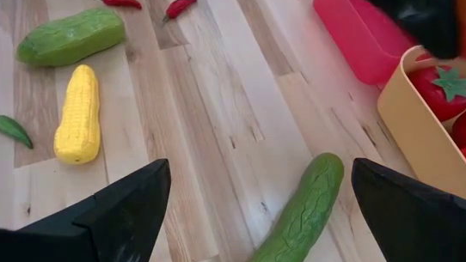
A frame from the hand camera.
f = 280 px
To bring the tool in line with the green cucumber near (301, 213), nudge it right.
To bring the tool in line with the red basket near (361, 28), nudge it right.
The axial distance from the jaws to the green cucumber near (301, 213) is 4.3 inches.
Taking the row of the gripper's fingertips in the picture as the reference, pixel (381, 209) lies below it.
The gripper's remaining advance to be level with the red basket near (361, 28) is 10.0 inches.
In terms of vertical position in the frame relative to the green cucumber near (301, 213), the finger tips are further up.
